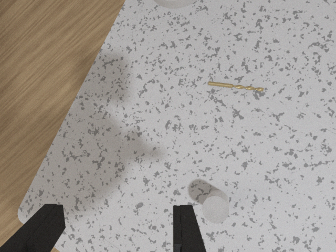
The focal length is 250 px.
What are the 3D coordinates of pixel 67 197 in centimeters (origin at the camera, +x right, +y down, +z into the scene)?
(-13.4, 9.5, 32.9)

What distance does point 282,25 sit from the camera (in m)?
0.296

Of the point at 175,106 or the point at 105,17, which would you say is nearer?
the point at 175,106

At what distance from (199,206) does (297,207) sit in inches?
4.14

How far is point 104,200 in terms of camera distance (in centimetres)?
31.6

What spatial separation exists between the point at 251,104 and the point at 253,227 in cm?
13.9

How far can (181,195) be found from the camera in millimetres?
294

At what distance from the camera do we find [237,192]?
28.0cm

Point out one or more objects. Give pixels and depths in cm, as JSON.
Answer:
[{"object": "cylinder", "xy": [216, 206], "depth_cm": 22.9}]

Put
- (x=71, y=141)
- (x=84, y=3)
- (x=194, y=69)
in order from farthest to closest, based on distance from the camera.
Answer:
(x=84, y=3) > (x=71, y=141) > (x=194, y=69)

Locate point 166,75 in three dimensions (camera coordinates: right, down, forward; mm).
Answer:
(-2, -66, 322)

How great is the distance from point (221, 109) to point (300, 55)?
109mm

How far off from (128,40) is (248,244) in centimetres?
29.7

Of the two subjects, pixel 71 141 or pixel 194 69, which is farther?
pixel 71 141

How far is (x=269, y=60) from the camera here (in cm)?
29.4

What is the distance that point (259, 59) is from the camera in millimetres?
297

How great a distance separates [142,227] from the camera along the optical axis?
0.299 m

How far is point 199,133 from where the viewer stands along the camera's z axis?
0.300 meters
